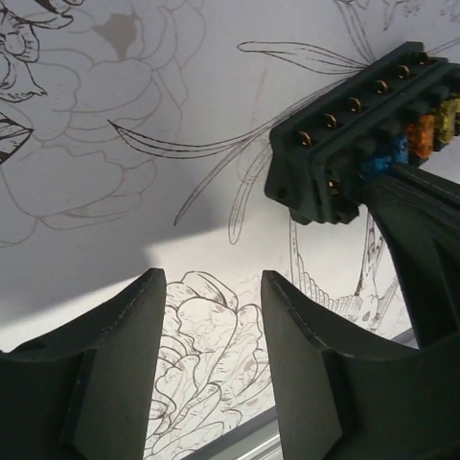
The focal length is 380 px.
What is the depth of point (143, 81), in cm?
12.6
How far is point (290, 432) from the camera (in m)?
0.088
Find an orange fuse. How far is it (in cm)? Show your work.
Pixel: (420, 134)
Opposite edges: (420, 117), (420, 157)
Span in the image = 157 - 117 = 40 px
Real span ≈ 1.8 cm
Distance from the camera = focal length × real span / span in the image = 380 × 1.8 / 40 = 17.1 cm
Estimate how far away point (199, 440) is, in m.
0.226
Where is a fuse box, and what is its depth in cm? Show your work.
Pixel: (397, 112)
Opposite edges: (277, 201), (453, 63)
Span in the image = √((453 - 277)² + (201 - 63)²) = 224 px
Real span ≈ 10.2 cm
Distance from the camera = focal length × real span / span in the image = 380 × 10.2 / 224 = 17.3 cm
